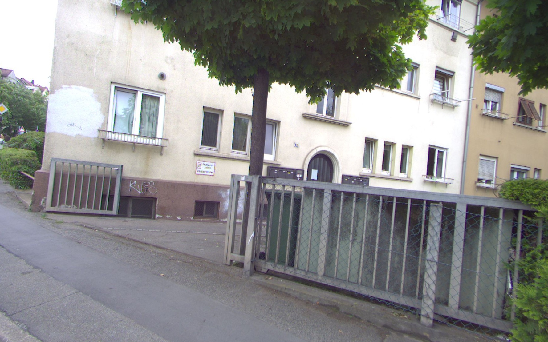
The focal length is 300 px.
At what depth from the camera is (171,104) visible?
7672mm

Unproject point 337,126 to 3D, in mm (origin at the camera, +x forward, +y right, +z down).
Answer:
(9764, 2046, -1369)

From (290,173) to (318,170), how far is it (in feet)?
4.22

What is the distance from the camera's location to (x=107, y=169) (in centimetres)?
708

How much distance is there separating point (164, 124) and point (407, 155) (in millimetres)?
8548

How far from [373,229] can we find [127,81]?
6.55m

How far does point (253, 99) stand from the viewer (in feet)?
13.5

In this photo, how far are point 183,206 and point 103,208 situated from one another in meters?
1.81

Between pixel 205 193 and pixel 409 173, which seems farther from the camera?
pixel 409 173

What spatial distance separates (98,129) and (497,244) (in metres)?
7.54

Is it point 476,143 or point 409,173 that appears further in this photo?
point 476,143

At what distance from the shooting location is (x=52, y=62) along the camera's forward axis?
663 centimetres

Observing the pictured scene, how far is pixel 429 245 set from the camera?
118 inches

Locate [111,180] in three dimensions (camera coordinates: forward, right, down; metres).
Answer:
(6.99, -3.74, 0.21)

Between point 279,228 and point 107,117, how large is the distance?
5.14m

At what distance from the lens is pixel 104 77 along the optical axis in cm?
704

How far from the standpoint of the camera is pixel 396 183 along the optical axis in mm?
10898

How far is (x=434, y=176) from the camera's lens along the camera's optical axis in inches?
518

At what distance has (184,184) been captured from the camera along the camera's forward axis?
7.70 m

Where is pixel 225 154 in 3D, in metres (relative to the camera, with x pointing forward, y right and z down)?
(8.23, -1.30, -0.43)

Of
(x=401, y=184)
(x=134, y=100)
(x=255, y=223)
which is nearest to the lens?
(x=134, y=100)

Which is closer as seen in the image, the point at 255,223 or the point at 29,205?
the point at 29,205

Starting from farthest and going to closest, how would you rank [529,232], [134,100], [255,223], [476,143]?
1. [476,143]
2. [255,223]
3. [134,100]
4. [529,232]
